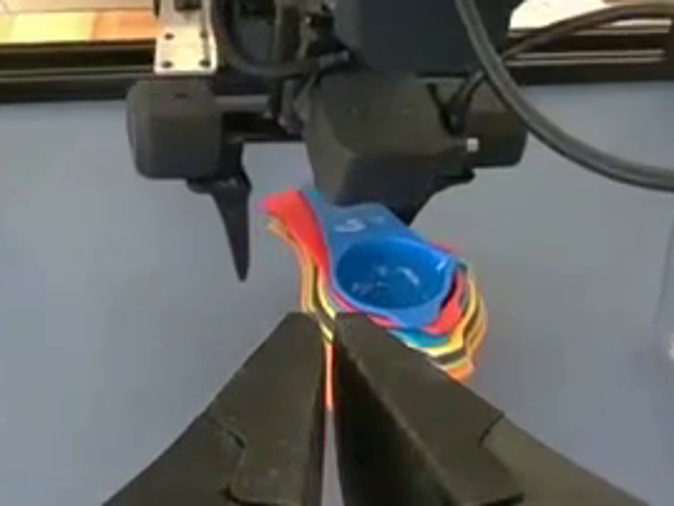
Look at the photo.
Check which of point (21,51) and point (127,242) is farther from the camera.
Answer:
point (21,51)
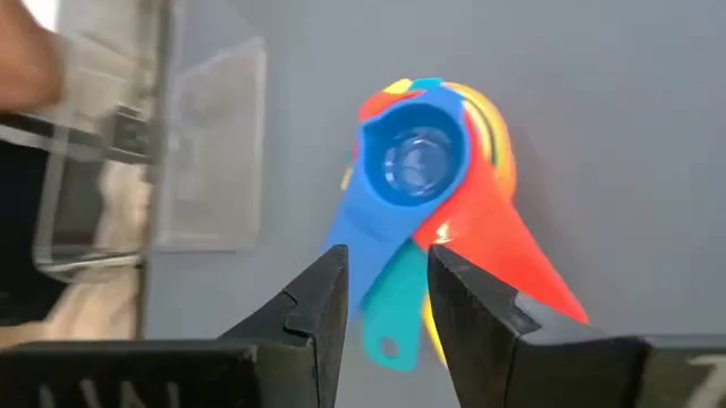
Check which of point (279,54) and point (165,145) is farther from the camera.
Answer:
point (165,145)
